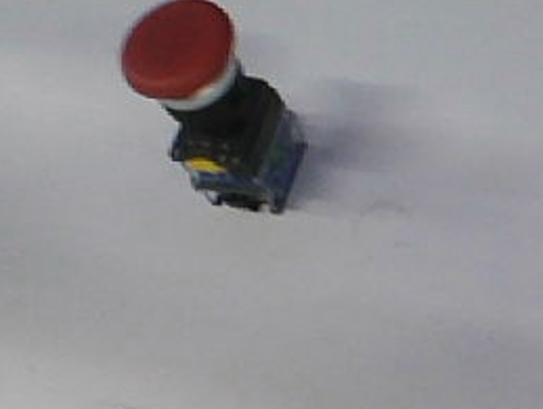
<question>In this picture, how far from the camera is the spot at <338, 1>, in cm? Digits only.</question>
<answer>42.6</answer>
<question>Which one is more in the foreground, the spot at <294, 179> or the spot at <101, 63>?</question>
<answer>spot at <294, 179></answer>
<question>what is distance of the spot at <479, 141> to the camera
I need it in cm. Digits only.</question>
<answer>36.7</answer>
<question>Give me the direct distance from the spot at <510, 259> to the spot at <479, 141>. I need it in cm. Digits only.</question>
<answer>5.0</answer>
